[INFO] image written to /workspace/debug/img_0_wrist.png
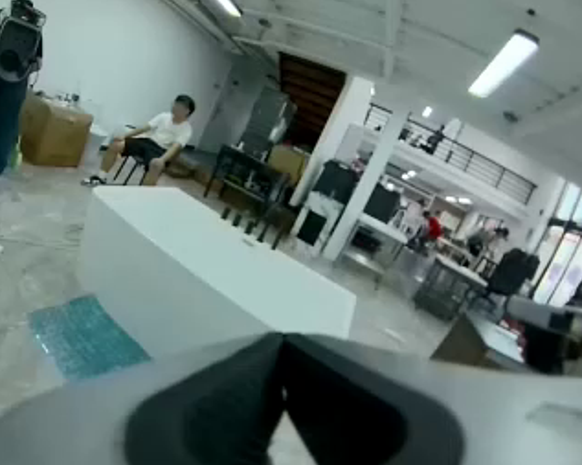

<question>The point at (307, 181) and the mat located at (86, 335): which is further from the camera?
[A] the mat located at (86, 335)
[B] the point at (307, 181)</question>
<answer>[B] the point at (307, 181)</answer>
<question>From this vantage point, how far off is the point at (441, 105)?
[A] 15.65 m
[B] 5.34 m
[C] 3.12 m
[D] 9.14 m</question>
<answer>[C] 3.12 m</answer>
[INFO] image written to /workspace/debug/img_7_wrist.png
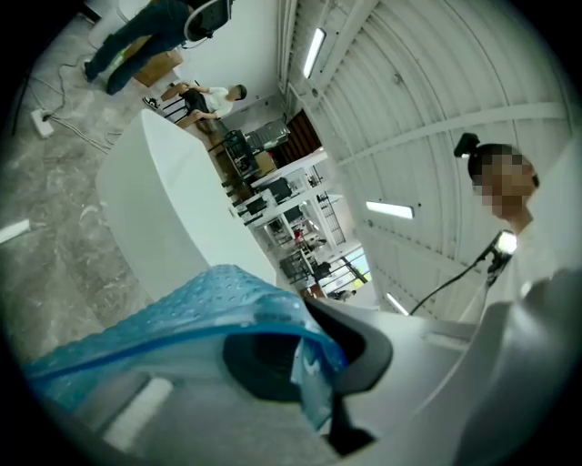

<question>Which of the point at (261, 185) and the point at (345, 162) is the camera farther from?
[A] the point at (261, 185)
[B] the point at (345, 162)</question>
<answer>[A] the point at (261, 185)</answer>
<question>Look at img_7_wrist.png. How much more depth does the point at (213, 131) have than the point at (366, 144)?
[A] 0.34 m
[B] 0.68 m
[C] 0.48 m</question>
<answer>[C] 0.48 m</answer>
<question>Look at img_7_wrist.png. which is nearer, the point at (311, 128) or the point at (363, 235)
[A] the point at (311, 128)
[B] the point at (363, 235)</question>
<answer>[A] the point at (311, 128)</answer>
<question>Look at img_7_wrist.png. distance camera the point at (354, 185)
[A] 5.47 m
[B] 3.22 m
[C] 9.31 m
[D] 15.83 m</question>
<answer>[B] 3.22 m</answer>
